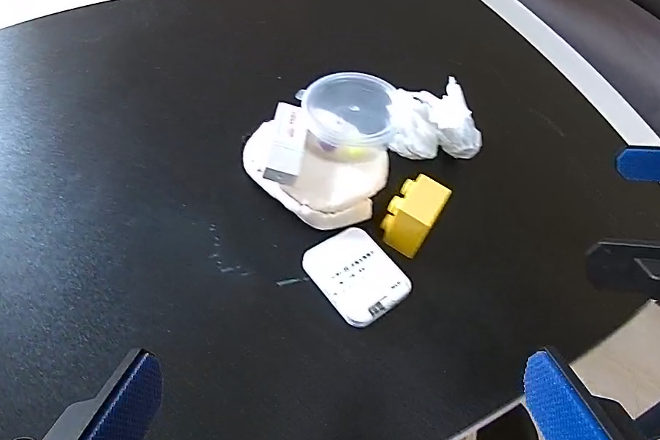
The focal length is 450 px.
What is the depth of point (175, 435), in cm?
16.9
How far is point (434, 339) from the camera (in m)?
0.220
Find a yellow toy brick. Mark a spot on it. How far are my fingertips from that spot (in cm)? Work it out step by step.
Where the fingertips would meet: pixel (342, 350), depth ≈ 13.1 cm
Yellow toy brick: pixel (416, 205), depth ≈ 22.8 cm
Forward = object depth − fingertip depth = 22.8 − 13.1 = 9.7 cm
Right of the fingertips ≈ 3.8 cm
Down from the fingertips ≈ -4.9 cm
Total distance = √(forward² + right² + down²) = √(9.7² + 3.8² + (-4.9)²) = 11.5 cm
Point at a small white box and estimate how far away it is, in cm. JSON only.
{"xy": [286, 146], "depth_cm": 24.1}
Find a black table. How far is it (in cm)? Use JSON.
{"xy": [83, 212], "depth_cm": 22.1}
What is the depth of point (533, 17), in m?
0.509
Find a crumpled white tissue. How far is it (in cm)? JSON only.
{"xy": [438, 121], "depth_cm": 26.1}
